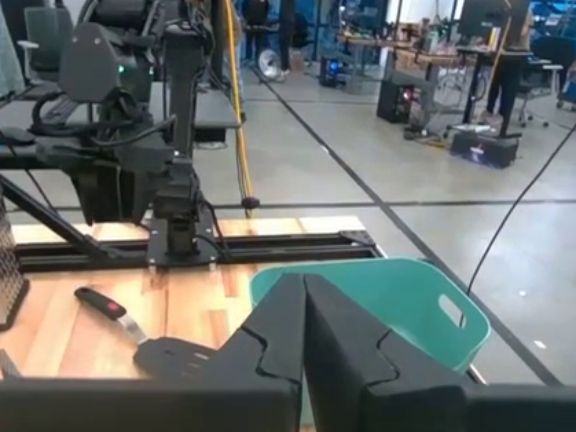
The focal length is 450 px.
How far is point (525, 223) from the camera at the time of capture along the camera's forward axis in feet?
10.332

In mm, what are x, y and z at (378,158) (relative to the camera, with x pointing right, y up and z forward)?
(835, 530, 4180)

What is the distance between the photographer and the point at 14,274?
2.185 ft

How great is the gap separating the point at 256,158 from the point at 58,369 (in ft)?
11.383

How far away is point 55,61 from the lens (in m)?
4.375

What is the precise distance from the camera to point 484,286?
7.845 ft

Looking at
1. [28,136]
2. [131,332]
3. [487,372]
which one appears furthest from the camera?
[487,372]

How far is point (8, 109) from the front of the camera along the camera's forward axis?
4.566 feet

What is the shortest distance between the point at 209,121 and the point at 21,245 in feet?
1.922

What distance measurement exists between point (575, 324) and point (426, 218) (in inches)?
45.42

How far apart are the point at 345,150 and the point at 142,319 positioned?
3866mm

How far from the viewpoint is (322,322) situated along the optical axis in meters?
0.082

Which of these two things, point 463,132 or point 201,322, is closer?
point 201,322

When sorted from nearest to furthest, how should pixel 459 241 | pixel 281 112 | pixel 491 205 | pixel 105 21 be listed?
pixel 105 21 → pixel 459 241 → pixel 491 205 → pixel 281 112

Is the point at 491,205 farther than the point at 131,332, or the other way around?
the point at 491,205

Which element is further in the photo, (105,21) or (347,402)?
(105,21)

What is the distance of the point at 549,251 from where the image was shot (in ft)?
9.186

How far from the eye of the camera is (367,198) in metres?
3.340

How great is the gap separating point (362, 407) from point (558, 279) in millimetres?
2881

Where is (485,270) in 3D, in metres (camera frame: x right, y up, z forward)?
(1.109, -0.306, 2.552)

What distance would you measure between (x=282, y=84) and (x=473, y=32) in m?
3.180

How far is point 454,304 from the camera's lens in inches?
23.66

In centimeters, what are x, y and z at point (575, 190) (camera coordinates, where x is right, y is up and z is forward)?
(237.1, 21.0, 377.7)
